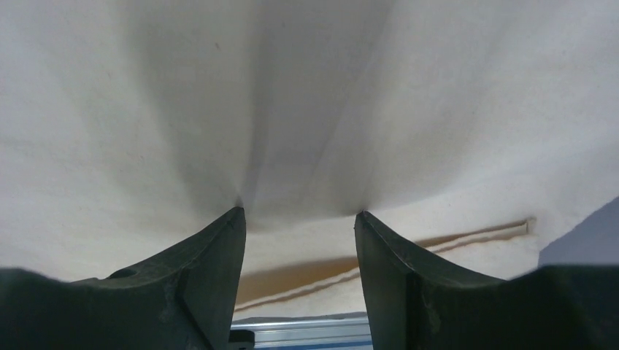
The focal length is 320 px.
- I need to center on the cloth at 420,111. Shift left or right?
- right
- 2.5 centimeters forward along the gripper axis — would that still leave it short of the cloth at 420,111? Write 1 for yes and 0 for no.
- 0
